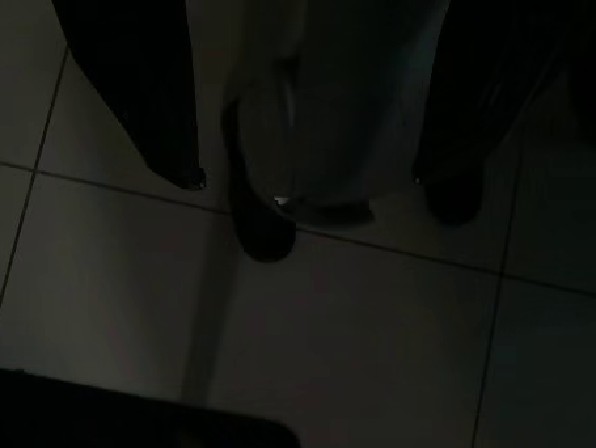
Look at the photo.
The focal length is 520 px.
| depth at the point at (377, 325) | 65.7 cm |
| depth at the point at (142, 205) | 63.7 cm |
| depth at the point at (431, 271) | 67.3 cm |
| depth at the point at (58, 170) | 63.0 cm |
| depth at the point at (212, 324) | 63.0 cm |
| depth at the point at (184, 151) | 9.5 cm |
